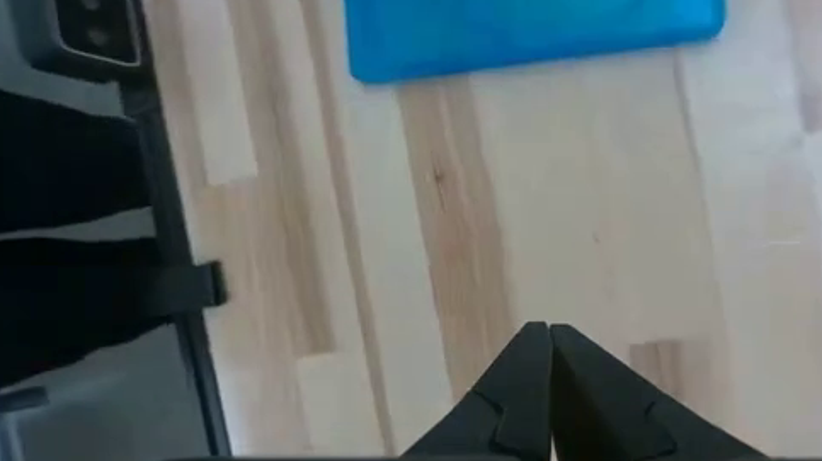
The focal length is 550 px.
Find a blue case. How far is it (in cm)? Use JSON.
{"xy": [462, 4], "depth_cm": 25.7}
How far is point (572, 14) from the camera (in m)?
0.245
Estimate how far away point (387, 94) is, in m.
0.276
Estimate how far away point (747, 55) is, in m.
0.234
